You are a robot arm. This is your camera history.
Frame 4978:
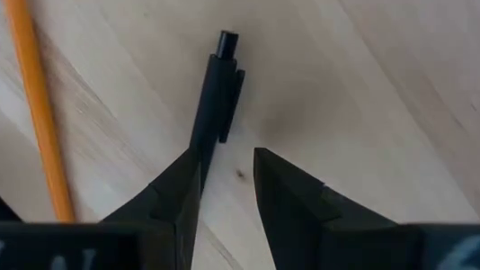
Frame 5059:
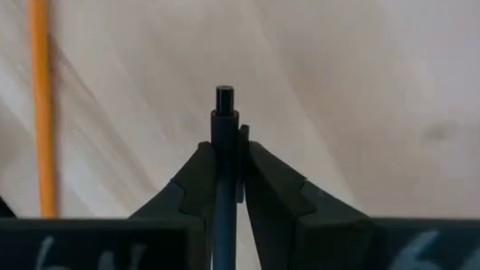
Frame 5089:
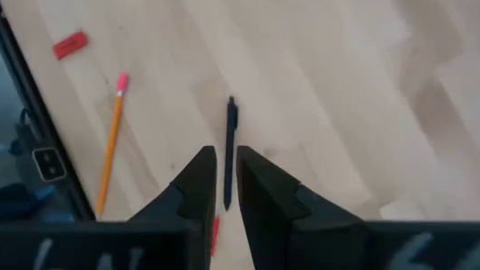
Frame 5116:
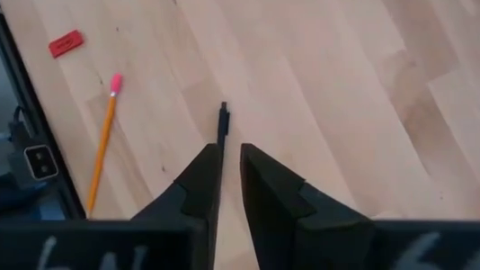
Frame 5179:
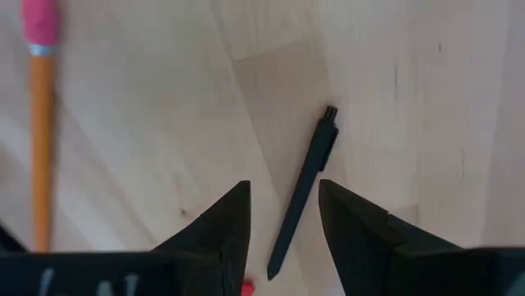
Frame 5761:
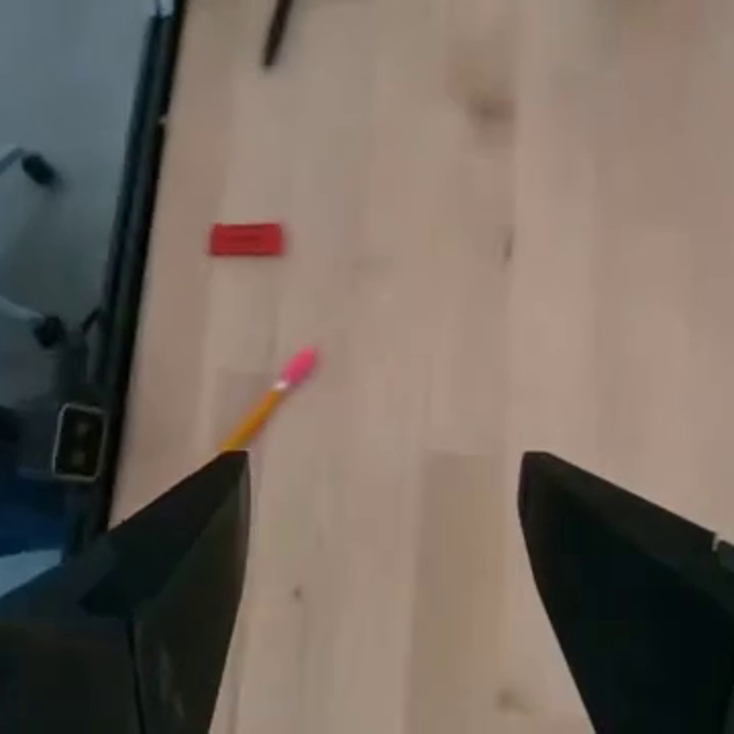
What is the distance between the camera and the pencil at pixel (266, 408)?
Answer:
Approximately 40.3cm
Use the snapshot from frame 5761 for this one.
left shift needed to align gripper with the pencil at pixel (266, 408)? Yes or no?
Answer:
Yes
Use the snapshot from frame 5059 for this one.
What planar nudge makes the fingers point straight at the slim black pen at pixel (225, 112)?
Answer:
Left by 0.3cm; up by 2.0cm
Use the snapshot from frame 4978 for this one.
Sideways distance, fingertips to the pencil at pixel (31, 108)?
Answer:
Left by 8.7cm
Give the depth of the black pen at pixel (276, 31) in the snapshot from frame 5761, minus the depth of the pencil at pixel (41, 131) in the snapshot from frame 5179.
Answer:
30.2cm
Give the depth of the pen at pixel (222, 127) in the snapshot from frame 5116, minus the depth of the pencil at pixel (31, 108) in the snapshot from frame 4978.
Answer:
25.2cm
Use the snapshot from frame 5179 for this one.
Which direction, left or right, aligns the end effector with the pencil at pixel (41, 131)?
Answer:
Left
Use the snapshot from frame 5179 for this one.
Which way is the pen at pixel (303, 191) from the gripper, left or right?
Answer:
Right
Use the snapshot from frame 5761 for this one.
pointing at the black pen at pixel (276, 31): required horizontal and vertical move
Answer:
Left by 4.1cm; up by 11.1cm
